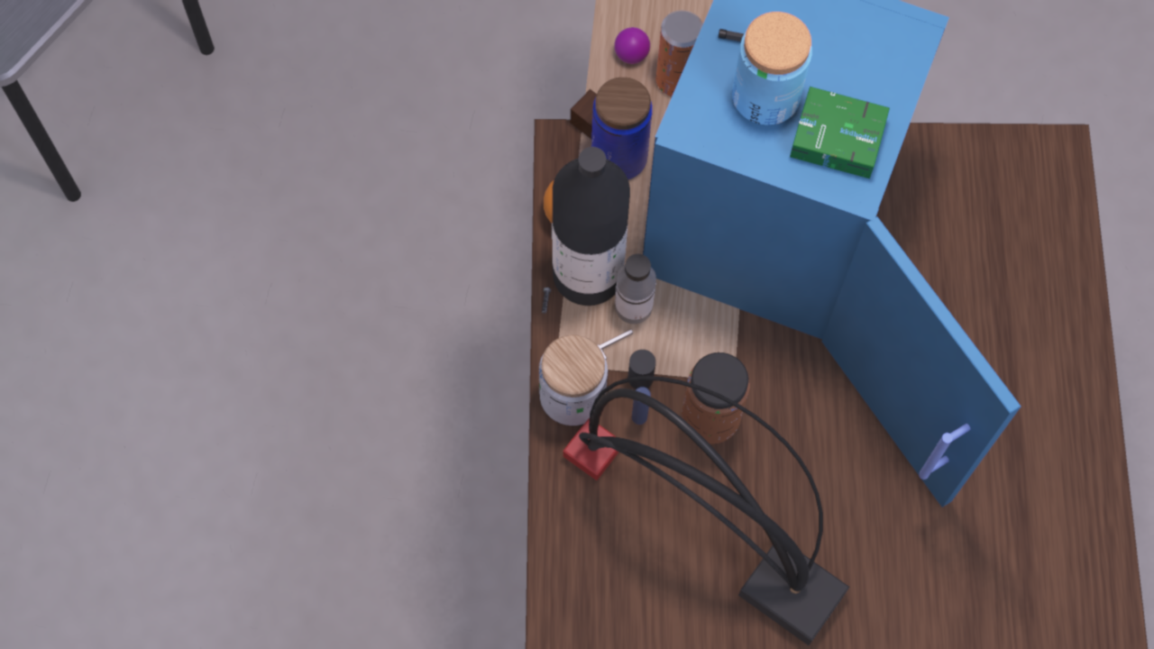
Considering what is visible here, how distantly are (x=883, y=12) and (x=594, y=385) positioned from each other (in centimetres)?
52.7

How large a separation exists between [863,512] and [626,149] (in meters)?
0.52

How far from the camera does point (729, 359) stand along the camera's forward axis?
2036 mm

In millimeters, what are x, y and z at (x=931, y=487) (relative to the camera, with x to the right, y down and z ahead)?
(418, 192, 2107)

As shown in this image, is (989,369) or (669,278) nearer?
(989,369)

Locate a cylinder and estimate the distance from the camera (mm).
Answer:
[640, 408], 2096 mm

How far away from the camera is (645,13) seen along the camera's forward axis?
2361mm

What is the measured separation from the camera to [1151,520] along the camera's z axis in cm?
307.1

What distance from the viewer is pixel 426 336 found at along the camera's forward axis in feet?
10.45

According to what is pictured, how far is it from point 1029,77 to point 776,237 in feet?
5.19

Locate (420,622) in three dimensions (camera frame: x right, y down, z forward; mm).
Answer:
(-262, 499, 2994)

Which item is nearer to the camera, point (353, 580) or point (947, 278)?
point (947, 278)

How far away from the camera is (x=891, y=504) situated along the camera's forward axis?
6.946 ft

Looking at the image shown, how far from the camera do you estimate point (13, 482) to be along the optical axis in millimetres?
3078

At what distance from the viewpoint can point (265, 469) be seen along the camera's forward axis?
10.141 ft

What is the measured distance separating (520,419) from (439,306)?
26.1 centimetres

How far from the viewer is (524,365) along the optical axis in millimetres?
3166

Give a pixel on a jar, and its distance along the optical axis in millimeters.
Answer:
[572, 379], 2052 millimeters

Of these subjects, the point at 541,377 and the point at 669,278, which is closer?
the point at 541,377
